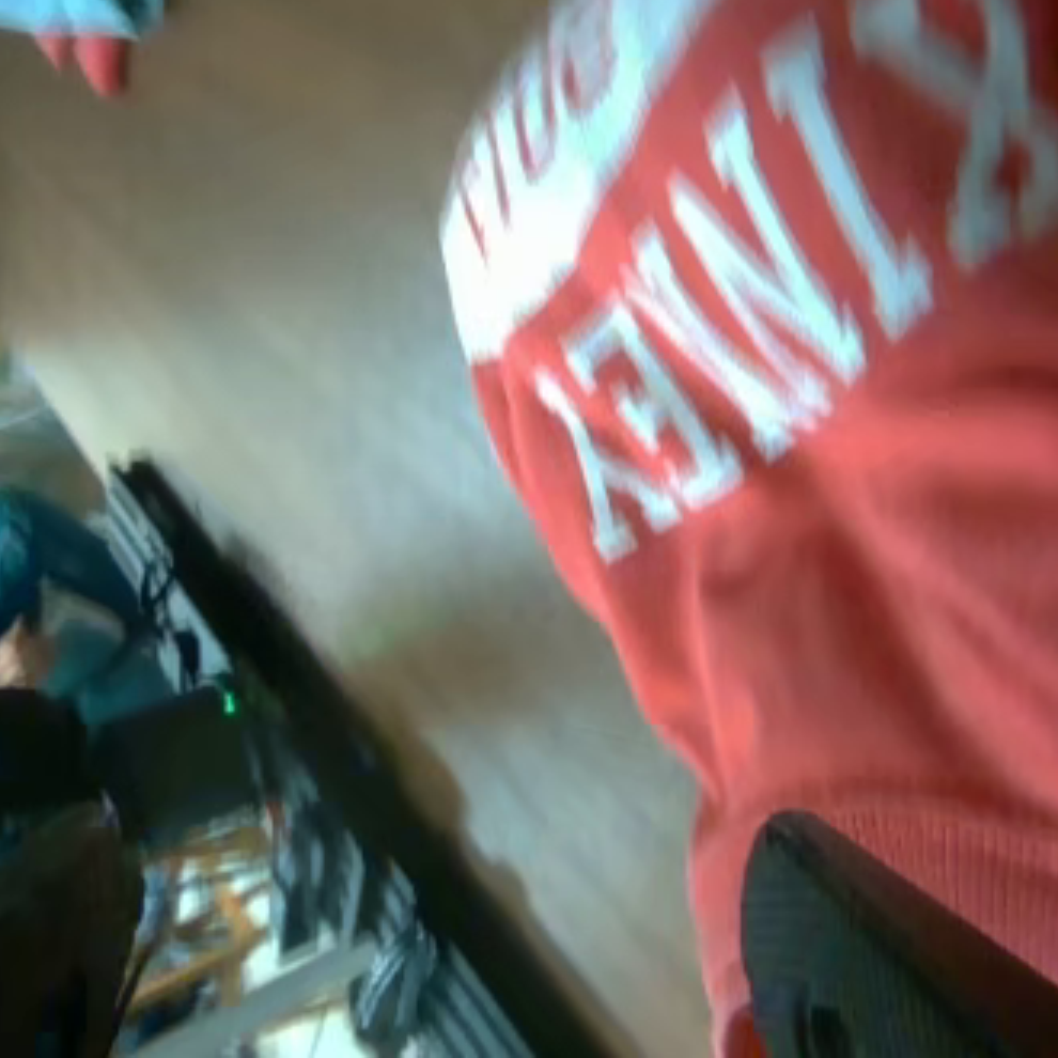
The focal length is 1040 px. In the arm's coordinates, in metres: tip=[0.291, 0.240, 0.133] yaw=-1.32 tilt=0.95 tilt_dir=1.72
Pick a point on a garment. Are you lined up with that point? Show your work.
Garment: pixel (963, 315)
Going straight down, the gripper lands at: (1003, 582)
Error right in the image: about -0.010 m
Error up in the image: about 0.038 m
Image right, in the arm's axes = (cos(yaw), sin(yaw)) = (cos(-1.32), sin(-1.32)) = (0.248, -0.969)
Image up, in the arm's axes = (-sin(yaw), cos(yaw)) = (0.969, 0.248)
Move = error right * image right + error up * image up = -0.010 * (0.248, -0.969) + 0.038 * (0.969, 0.248) = (0.034, 0.019) m
Target = tip + move = (0.291, 0.240) + (0.034, 0.019) = (0.325, 0.259) m
Distance to move = sqrt(0.034^2 + 0.019^2) = 0.039 m
Lined up (within 0.02 m)? 0.039 >= 0.02, so no
